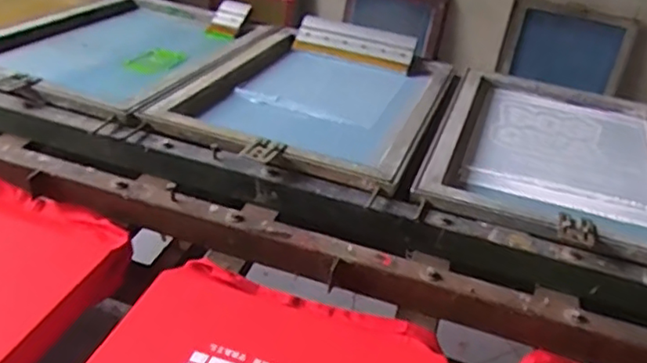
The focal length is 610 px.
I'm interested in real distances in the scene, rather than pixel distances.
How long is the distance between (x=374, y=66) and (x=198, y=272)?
0.739m

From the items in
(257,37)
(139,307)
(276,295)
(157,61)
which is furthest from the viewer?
(257,37)

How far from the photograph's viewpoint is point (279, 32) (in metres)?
1.465

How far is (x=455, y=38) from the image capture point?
2550 millimetres

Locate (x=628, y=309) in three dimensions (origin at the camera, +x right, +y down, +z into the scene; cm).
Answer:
(44.4, 18.7, 88.7)

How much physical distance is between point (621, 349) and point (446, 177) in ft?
1.212

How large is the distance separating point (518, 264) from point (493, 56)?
1.833 m

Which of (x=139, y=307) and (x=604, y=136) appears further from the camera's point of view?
(x=604, y=136)

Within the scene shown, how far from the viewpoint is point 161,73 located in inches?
48.65

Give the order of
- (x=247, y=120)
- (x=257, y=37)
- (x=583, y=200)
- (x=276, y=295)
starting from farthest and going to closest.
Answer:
1. (x=257, y=37)
2. (x=247, y=120)
3. (x=583, y=200)
4. (x=276, y=295)

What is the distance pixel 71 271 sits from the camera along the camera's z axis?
0.795m

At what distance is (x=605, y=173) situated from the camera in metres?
1.102

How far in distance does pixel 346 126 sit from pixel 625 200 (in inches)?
19.77

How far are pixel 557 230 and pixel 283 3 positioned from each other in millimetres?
1894

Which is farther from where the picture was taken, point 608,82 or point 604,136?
point 608,82

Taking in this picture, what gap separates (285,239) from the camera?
855mm

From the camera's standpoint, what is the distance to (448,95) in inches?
49.68

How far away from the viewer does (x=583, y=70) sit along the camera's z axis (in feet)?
7.672

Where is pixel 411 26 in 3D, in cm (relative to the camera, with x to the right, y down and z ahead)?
(36.5, -64.5, 252.4)

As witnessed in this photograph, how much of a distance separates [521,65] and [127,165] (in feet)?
6.004

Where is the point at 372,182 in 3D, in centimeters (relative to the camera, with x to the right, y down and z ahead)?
(7.7, 0.2, 95.3)

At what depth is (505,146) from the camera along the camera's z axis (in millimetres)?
1169

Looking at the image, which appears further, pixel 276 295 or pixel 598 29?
pixel 598 29
